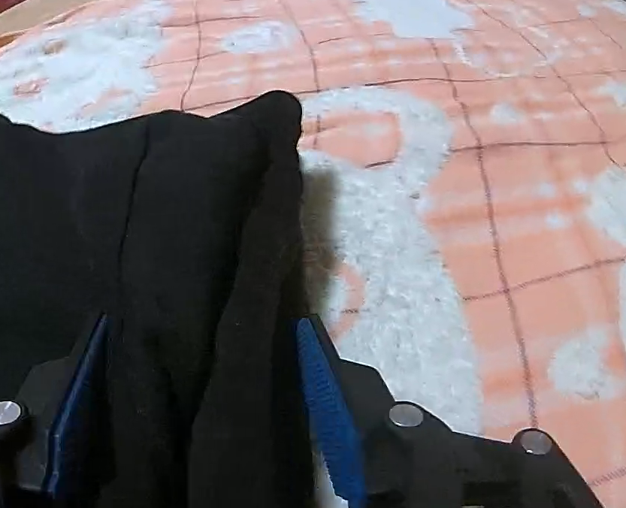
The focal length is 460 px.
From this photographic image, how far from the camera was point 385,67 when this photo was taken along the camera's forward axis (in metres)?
0.266

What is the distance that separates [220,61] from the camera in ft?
0.969

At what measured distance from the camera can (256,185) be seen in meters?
0.153

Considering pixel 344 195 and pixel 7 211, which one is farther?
pixel 344 195

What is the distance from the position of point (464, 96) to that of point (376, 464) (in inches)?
8.54

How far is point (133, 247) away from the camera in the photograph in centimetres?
13.3

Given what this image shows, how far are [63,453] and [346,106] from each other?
21.6 cm

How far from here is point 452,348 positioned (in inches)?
5.61

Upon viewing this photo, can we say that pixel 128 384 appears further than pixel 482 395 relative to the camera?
No

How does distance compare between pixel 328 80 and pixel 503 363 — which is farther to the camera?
pixel 328 80

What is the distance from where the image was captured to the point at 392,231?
17.8cm

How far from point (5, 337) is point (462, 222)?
6.75 inches

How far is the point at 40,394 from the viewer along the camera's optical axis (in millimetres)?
75

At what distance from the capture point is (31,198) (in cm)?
15.2

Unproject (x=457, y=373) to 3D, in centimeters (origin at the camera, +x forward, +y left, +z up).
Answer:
(13.6, -4.6, -3.7)

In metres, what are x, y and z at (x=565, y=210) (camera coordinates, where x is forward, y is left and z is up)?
(0.176, -0.110, 0.015)

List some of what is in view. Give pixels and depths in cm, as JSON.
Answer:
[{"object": "black garment", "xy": [59, 244], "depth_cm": 13.9}]

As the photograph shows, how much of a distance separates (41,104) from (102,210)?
22.0 cm
